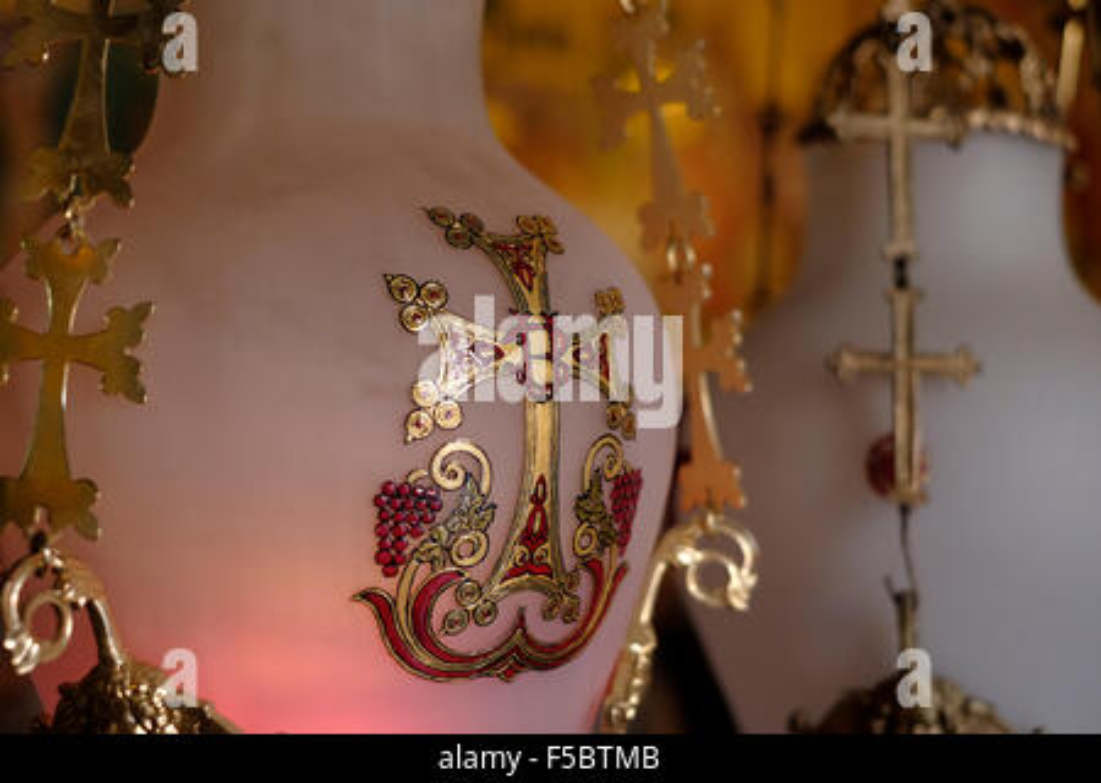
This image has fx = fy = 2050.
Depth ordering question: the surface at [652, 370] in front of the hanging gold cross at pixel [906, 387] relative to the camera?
yes
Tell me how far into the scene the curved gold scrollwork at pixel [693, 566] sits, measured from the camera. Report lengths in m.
0.692 m
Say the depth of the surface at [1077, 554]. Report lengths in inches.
29.6 in
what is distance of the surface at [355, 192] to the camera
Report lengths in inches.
23.7 in
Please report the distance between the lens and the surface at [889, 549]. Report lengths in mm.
774 mm
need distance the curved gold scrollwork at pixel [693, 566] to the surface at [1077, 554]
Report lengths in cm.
15.8 cm
